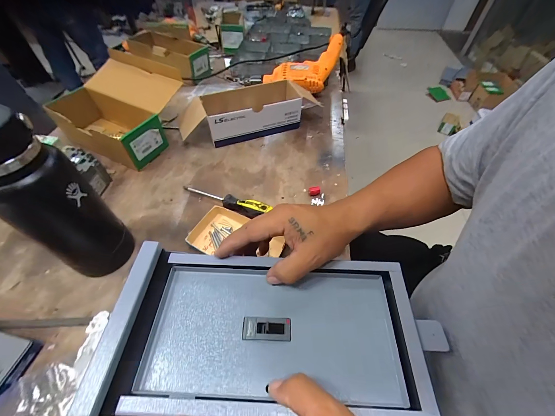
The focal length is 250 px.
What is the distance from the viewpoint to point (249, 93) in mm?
612

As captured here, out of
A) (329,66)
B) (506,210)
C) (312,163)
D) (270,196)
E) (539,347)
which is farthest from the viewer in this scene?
(329,66)

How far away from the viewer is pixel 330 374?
247mm

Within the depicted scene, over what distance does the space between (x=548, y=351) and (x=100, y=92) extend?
81.9 centimetres

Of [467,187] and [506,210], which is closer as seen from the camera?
[506,210]

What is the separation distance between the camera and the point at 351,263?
0.297 m

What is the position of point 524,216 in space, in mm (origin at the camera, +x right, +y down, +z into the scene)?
(203, 7, 206)

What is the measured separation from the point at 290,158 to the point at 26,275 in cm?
50.3

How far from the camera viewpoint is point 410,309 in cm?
27.4

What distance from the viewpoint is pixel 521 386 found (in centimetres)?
20.1

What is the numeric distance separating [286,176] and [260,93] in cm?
24.2

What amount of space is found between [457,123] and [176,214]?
2.001m

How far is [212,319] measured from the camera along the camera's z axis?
0.904 ft

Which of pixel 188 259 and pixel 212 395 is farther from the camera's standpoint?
pixel 188 259

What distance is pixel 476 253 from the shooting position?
0.251 m

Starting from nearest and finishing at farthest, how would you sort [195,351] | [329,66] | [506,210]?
1. [506,210]
2. [195,351]
3. [329,66]

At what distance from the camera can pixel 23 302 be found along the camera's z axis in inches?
14.28

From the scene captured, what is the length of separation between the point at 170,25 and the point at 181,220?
0.760 meters

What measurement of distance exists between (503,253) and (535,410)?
0.118 m

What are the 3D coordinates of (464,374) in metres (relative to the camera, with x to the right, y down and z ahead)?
(0.192, 0.171, 0.258)

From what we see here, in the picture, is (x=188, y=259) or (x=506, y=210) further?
(x=188, y=259)

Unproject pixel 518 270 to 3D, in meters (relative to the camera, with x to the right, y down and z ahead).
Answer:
(0.197, 0.051, 0.205)

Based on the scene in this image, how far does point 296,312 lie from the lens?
27.7cm
